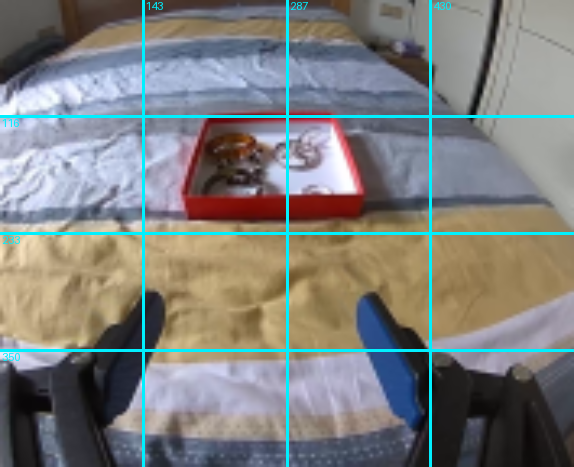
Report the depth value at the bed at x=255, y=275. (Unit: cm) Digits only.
28.9
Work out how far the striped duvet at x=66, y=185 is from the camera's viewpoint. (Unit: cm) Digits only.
35.8
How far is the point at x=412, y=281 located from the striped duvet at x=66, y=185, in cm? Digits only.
47.0
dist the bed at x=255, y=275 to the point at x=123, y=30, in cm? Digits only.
154.1
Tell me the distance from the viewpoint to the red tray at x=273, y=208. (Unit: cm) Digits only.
33.4
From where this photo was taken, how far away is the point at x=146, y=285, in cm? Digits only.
27.0
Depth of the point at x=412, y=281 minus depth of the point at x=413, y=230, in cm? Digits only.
-5.2
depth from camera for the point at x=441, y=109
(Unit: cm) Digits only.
65.8
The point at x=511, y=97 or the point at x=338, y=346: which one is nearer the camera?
point at x=338, y=346
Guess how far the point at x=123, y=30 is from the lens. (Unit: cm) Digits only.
111.7
